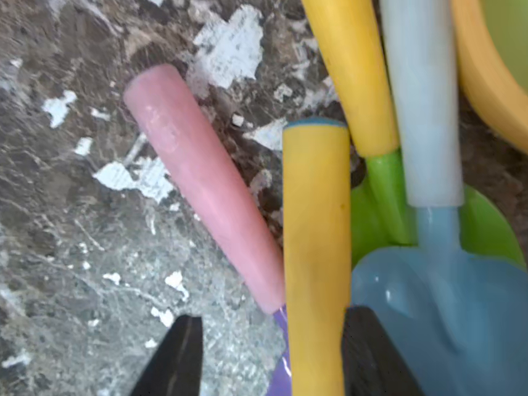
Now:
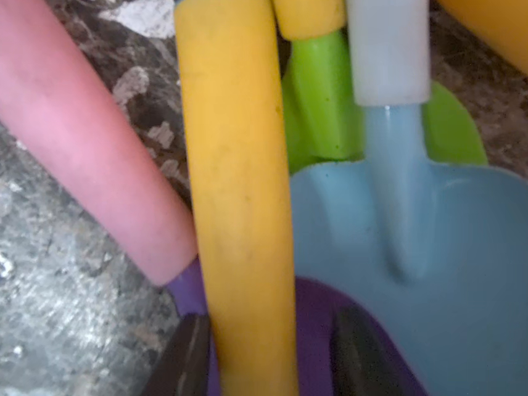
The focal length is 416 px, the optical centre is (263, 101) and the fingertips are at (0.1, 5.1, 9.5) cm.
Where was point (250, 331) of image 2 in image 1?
[313, 357]
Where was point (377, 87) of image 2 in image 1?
[420, 194]
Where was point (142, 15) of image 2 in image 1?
[269, 135]
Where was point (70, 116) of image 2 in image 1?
[217, 198]
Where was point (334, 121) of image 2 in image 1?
[398, 215]
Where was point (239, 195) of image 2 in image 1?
[310, 259]
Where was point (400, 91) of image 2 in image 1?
[436, 197]
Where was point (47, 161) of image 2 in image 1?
[209, 227]
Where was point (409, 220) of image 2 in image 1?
[451, 296]
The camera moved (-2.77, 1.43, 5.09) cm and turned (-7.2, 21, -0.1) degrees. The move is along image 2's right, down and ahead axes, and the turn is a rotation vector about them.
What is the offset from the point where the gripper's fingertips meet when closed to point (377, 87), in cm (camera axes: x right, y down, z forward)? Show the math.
In image 1: (420, 194)
Lens distortion: small
Without the rotation = (420, 194) rotated by (7.2, -21, 0.1) degrees = (259, 136)
Parallax in x = 259 - 377 = -118 px
Pixels from centre = 259 - 263 = -4 px
Depth = (focal length · move right - pixels from centre · move ahead) / parallax = (416 · (-2.77) - (-4) · 5.09) / (-118) = (-1152.32 - (-20.36)) / (-118) = -1131.96 / (-118) = 9.6 cm
Right of the camera = (x - centre x) · depth / focal length = (377 - 263) · 9.6 / 416 = 2.6 cm
Down from the camera = (y - centre y) · depth / focal length = (87 - 101) · 9.6 / 416 = -0.3 cm
Offset = (right, down, depth) - fingertips = (2.6, -0.3, 9.6) - (0.1, 5.1, 9.5) = (2.5, -5.4, 0.1) cm
Between the fingers? no
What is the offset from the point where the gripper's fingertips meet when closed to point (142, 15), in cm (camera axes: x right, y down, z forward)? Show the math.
In image 1: (269, 135)
Lens distortion: small, but non-square pixels can throw off triangulation
Depth ≈ 11.7 cm
Right of the camera ≈ -3.4 cm
Down from the camera ≈ -2.2 cm
Offset = (right, down, depth) - fingertips = (-3.4, -2.2, 11.7) - (0.1, 5.1, 9.5) = (-3.5, -7.3, 2.2) cm
Between the fingers? no
